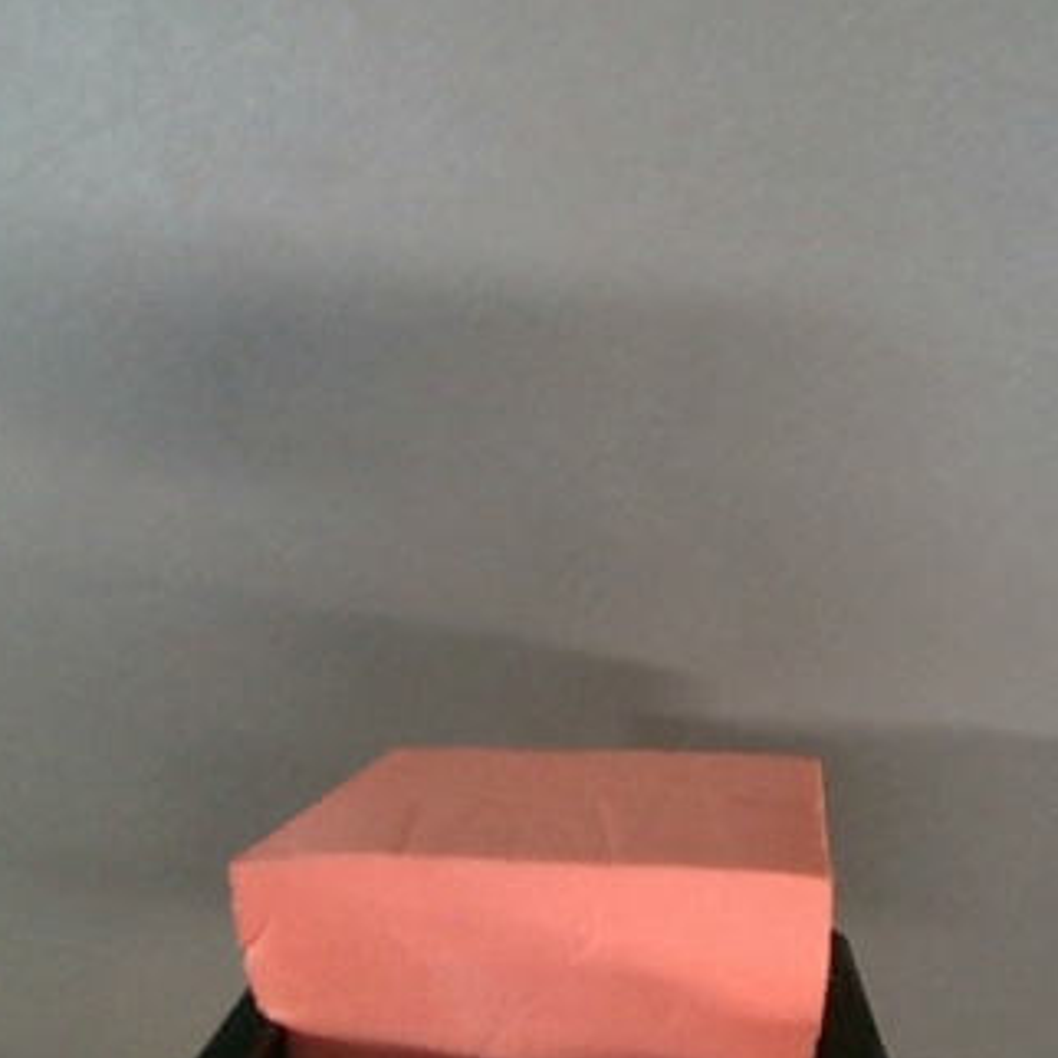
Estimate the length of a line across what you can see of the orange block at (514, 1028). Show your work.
Real size ~ 5.4 cm
Edges: (287, 1028), (816, 1028)
Size in the image = 816 - 287 = 529 px
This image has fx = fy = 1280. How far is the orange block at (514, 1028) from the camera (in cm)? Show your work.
Depth = focal length * real size / size in the image = 1280 * 5.4 / 529 = 13.1 cm
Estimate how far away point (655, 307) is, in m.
0.221
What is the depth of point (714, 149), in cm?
21.4
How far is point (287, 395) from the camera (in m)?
0.238
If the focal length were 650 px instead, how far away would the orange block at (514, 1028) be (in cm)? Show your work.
Depth = focal length * real size / size in the image = 650 * 5.4 / 529 = 6.6 cm
